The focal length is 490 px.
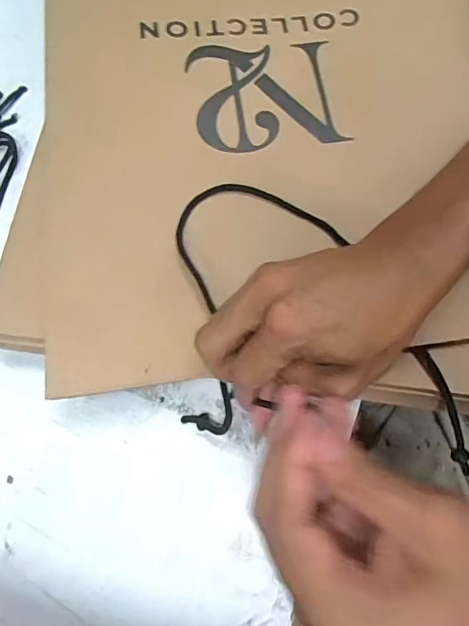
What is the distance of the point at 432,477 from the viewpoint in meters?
0.417

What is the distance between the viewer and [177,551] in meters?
0.338

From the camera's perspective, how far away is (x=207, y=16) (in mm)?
362

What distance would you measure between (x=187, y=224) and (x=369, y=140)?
0.497 ft

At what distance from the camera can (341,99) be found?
35.5cm

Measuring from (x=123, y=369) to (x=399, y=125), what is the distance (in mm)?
264

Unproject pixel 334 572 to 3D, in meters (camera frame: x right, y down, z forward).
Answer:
(0.037, 0.092, 0.200)

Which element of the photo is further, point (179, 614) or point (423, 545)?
point (179, 614)

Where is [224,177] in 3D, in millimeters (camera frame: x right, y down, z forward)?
(-7, -100, 338)

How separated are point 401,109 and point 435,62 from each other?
0.183ft

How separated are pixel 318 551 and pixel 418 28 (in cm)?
38.1

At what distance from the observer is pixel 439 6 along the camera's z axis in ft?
1.201

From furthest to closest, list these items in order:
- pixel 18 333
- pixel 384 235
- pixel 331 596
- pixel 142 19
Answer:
pixel 142 19, pixel 18 333, pixel 384 235, pixel 331 596

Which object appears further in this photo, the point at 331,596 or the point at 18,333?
the point at 18,333

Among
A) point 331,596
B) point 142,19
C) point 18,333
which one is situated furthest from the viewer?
point 142,19

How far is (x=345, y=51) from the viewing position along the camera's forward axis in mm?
366

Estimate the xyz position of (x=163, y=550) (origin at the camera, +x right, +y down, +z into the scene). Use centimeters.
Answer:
(-4.4, 14.2, 33.7)

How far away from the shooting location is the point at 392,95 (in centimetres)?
35.3

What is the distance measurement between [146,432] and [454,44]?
0.380 meters

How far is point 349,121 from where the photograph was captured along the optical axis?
0.351m

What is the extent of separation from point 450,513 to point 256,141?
0.259 metres

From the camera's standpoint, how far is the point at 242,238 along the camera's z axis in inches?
13.33

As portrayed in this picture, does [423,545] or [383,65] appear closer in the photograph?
[423,545]
